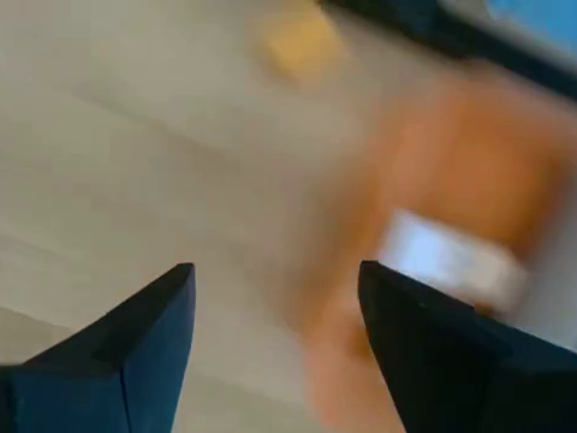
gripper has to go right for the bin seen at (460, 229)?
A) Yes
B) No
A
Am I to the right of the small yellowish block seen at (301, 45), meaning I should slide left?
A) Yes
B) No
B
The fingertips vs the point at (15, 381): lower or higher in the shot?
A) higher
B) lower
A
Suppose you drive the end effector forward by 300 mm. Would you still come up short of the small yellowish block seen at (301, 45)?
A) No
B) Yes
A
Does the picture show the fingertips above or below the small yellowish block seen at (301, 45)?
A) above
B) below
B
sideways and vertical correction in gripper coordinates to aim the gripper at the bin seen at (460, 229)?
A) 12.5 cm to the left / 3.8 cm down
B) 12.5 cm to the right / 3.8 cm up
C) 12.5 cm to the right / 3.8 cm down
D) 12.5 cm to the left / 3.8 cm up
C
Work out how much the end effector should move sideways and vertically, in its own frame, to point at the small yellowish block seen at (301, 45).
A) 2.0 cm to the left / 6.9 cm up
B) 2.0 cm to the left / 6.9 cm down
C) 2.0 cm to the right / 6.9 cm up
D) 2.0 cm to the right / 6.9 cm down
C
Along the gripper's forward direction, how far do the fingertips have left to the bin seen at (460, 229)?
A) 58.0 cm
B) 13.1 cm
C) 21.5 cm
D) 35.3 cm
B
